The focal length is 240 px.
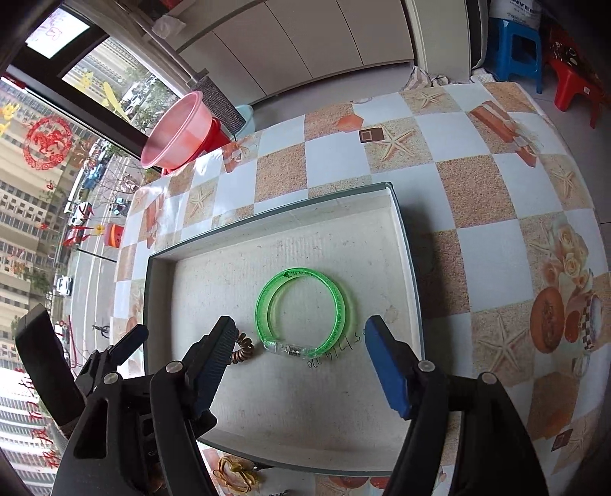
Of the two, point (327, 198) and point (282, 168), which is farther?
point (282, 168)

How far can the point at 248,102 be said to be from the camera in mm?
1147

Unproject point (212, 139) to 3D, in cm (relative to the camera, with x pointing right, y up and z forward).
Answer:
(-34.5, 48.1, 80.1)

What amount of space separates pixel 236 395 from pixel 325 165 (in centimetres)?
24.7

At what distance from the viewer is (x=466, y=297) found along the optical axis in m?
0.142

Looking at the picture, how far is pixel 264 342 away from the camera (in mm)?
181

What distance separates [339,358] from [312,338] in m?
0.027

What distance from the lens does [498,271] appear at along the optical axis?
0.133 metres

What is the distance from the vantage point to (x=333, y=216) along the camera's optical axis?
0.199 m

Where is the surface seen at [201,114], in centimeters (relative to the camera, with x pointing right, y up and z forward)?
(-37.3, 55.7, 71.2)

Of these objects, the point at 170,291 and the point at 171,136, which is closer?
the point at 170,291

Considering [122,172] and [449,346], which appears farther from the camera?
[122,172]

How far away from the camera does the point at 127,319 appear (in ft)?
0.998

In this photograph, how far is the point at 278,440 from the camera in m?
0.168

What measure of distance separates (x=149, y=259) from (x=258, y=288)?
16.7cm

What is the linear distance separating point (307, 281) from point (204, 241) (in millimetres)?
120

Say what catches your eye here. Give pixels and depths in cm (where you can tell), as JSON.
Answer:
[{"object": "copper coil bracelet", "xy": [243, 349]}, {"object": "green bangle", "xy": [302, 313]}, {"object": "tray", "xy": [405, 244], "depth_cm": 14.2}]

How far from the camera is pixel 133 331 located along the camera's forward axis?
192 mm
